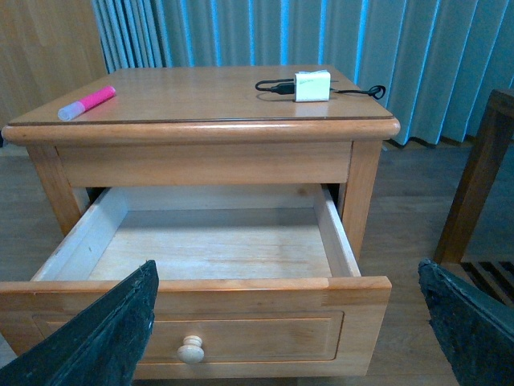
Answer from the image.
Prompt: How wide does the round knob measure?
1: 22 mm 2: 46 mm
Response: 1

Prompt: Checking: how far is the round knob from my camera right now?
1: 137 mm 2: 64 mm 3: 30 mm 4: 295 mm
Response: 4

